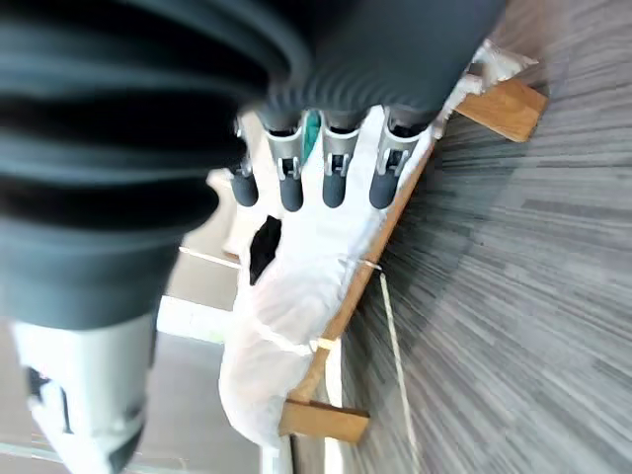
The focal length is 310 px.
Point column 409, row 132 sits 11 centimetres from the camera.
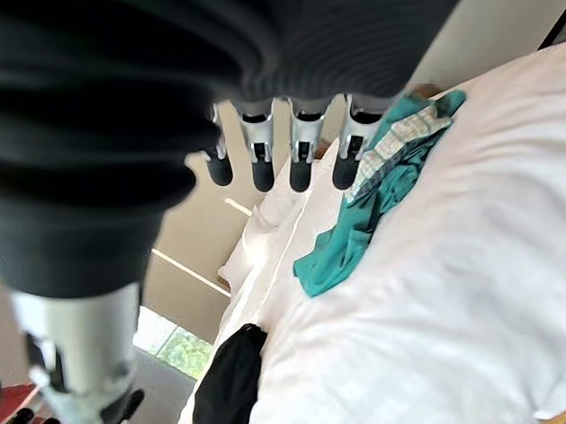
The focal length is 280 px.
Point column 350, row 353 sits 32 centimetres from the camera.
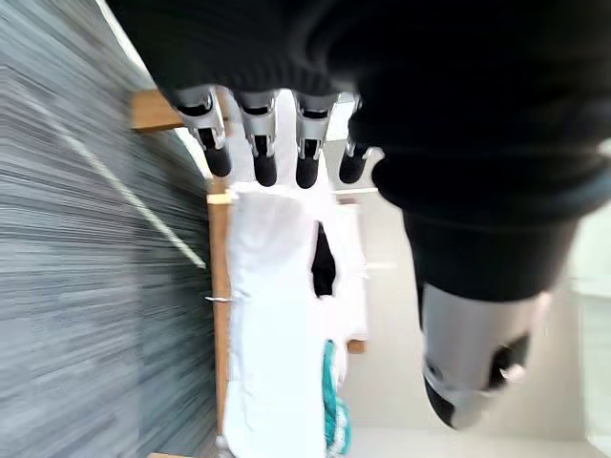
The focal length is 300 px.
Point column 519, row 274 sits 8 centimetres from the camera.
